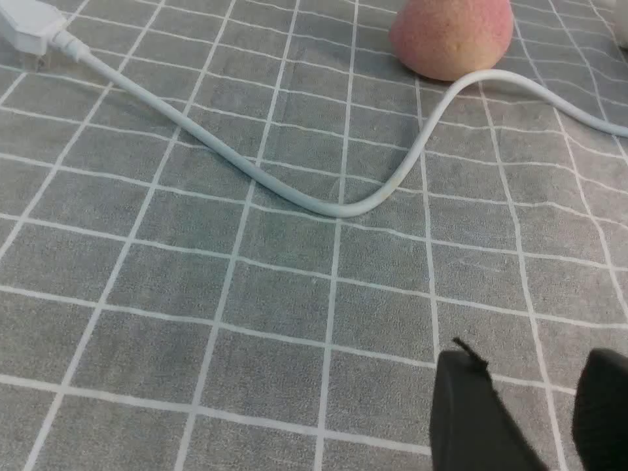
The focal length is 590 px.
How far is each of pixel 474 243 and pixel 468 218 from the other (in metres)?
0.019

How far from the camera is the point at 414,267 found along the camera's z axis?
0.278 m

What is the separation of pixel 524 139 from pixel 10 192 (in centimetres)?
30.4

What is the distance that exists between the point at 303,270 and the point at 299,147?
9.1 centimetres

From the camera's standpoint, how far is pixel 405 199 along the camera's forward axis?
12.34 inches

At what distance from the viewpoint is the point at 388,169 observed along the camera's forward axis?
12.97 inches

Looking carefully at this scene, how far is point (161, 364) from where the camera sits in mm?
210

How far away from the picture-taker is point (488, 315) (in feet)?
0.878

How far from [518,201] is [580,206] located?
42 millimetres

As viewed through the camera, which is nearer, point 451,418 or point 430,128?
point 451,418

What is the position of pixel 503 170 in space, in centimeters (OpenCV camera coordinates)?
(11.3, -3.9, 35.7)

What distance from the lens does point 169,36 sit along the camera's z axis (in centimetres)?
37.4

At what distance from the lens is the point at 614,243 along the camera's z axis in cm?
33.2

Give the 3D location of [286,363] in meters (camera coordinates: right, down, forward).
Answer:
(-0.011, 0.049, 0.224)

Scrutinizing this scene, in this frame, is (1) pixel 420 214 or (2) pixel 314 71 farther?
(2) pixel 314 71

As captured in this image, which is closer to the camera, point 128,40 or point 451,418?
point 451,418

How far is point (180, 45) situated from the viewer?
14.55 inches

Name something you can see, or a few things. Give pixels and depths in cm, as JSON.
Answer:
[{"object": "plug", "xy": [29, 26], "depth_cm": 30.4}]
